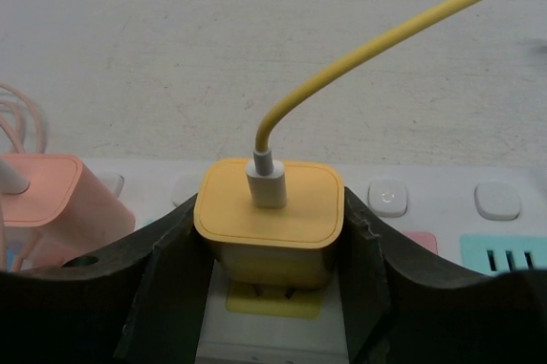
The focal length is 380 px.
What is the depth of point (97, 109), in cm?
22.2
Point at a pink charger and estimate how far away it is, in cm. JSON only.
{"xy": [53, 197], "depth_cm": 11.9}
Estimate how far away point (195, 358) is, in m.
0.13
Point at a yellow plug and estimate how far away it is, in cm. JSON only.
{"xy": [269, 206], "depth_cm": 10.8}
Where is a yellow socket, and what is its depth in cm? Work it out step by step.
Position in the image: (273, 305)
Edge pixels: (227, 296), (320, 305)
Size in pixels = √((320 - 227)² + (305 - 296)²) = 93 px
True size ≈ 3.4 cm
Distance from the camera = focal length × true size / size in pixels = 380 × 3.4 / 93 = 13.9 cm
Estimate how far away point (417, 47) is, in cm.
22.3
